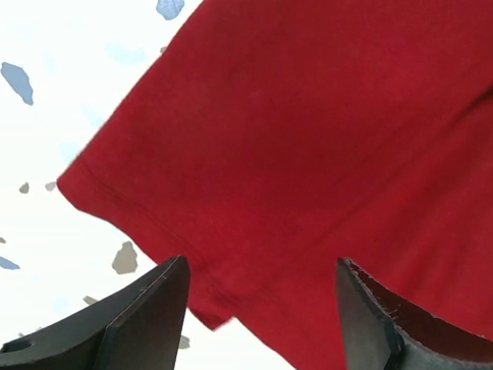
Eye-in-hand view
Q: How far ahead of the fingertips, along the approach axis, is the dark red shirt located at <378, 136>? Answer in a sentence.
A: The along-axis distance from the fingertips to the dark red shirt located at <378, 136> works out to 6.4 centimetres.
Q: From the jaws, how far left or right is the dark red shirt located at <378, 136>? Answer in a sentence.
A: The left-right offset of the dark red shirt located at <378, 136> with respect to the end effector is 5.3 centimetres to the right.
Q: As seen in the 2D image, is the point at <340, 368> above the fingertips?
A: No.
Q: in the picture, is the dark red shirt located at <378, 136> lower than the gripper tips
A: No.
